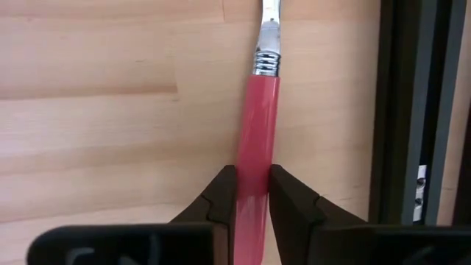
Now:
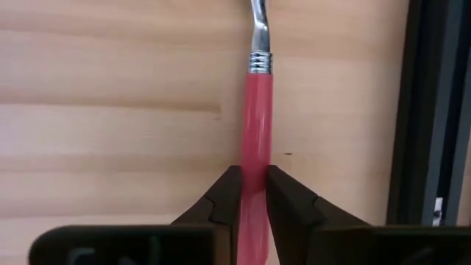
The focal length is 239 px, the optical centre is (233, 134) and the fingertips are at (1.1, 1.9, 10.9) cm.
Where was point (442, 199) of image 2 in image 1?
[426, 166]
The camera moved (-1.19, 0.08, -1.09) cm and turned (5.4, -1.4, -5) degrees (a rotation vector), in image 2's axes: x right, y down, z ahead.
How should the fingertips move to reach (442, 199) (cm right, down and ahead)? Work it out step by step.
In image 1: (426, 166)
Lens distortion: small
Without the rotation = (426, 166) rotated by (-5.4, 1.4, 5) degrees = (435, 208)
Shift in y = 208 - 199 = 9 px, too small to triangulate
Depth by eye ≈ 11.7 cm
Right of the camera ≈ 10.4 cm
Down from the camera ≈ 3.2 cm
Offset = (right, down, depth) - fingertips = (10.4, 3.2, 11.7) - (1.1, 1.9, 10.9) = (9.3, 1.3, 0.8) cm
Between the fingers? no
